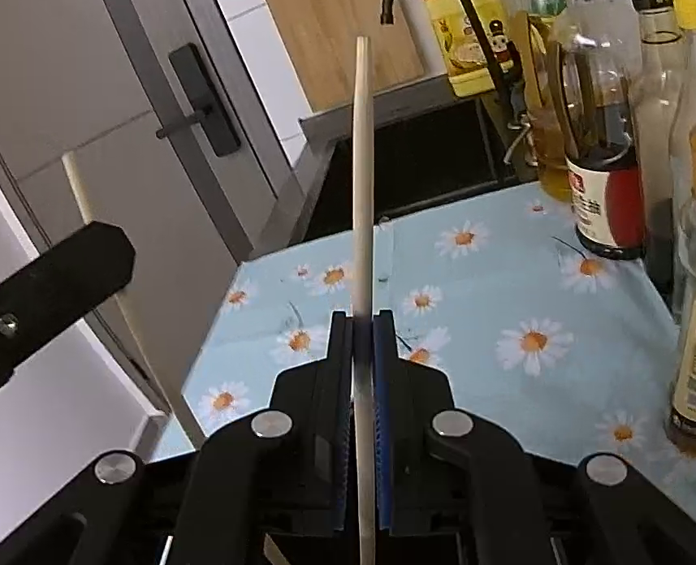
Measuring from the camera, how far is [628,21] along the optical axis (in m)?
0.30

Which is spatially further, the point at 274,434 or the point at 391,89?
the point at 391,89

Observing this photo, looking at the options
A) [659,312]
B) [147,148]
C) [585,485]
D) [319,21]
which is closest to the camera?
[585,485]

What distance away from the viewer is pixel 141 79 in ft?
3.44

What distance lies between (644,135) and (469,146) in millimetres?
636

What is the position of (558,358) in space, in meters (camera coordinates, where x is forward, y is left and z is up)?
(0.360, -0.161, -0.063)

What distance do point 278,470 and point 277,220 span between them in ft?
2.36

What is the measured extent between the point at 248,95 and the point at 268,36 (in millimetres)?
149

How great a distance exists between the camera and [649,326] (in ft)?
1.11

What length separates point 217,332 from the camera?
1.882ft

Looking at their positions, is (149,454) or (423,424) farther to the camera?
(149,454)

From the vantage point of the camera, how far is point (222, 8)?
0.92 meters

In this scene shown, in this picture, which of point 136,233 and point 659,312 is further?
point 136,233

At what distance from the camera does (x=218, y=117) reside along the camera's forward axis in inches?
42.46

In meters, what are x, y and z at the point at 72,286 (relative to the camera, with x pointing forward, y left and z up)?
(0.105, 0.065, -0.003)

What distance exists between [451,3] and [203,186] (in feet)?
2.43

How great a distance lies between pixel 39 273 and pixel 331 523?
0.272 feet

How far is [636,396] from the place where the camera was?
0.985ft

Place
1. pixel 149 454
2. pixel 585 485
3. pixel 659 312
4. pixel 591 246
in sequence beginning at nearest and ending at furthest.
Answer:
1. pixel 585 485
2. pixel 659 312
3. pixel 591 246
4. pixel 149 454

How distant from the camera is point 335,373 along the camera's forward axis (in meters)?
0.10

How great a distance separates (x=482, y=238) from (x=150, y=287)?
118.3 centimetres

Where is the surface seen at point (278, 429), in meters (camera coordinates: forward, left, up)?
(0.080, 0.011, -0.025)

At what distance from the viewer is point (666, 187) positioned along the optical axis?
30.0 centimetres
